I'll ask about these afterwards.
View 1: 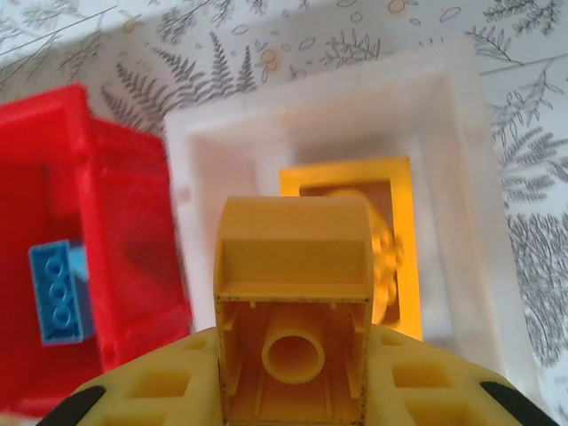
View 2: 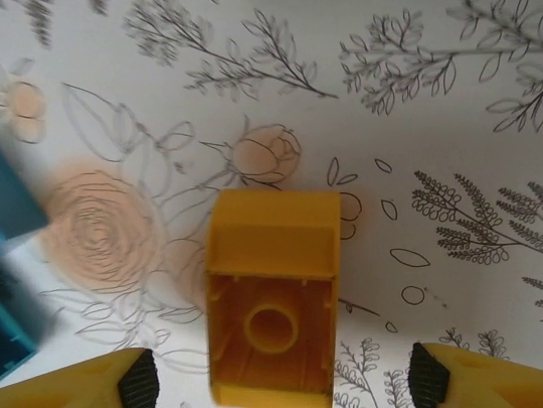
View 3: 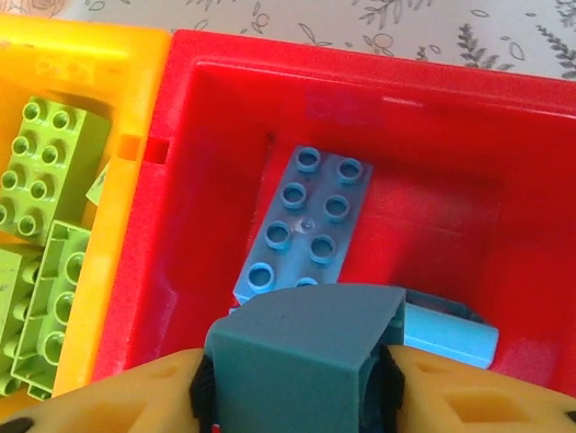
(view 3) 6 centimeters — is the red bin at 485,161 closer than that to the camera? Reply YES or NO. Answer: NO
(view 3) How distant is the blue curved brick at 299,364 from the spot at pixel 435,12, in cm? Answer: About 16.5 centimeters apart.
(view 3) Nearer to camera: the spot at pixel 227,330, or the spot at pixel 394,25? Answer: The closer one is the spot at pixel 227,330.
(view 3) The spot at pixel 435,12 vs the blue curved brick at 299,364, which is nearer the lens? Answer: That would be the blue curved brick at 299,364.
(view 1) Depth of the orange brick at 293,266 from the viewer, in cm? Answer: It's roughly 6.9 centimeters from the lens.
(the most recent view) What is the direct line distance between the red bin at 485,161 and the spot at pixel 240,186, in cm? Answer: My estimate is 8.6 centimeters.
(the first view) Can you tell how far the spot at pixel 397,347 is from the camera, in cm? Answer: It's about 7.7 centimeters away.
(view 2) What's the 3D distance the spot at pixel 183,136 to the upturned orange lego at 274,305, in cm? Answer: Around 5.3 centimeters.
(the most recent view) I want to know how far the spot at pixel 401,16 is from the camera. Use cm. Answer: Maybe 18.2 centimeters.
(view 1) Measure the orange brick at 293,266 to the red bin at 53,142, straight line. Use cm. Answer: Looks like 19.2 centimeters.
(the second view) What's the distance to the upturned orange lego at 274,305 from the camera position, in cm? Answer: It's about 9.4 centimeters away.
